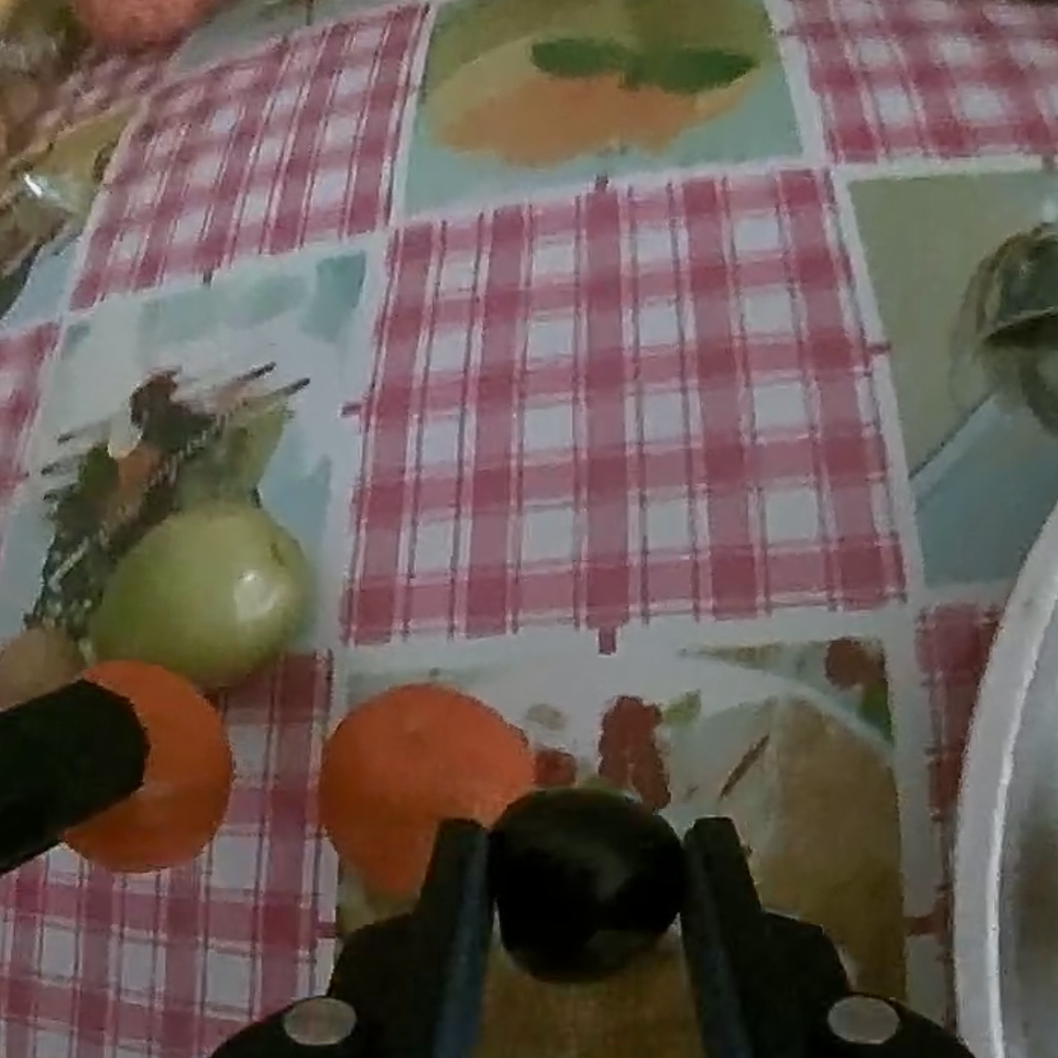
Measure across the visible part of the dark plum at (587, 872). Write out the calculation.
Physical size ≈ 2.6 cm
Edge pixels: (583, 787), (593, 983)
Size in the image = sqrt((593 - 583)^2 + (983 - 787)^2) = 196 px
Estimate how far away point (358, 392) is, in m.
0.22
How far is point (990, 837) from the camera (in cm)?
12.7
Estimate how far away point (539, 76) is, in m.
0.25
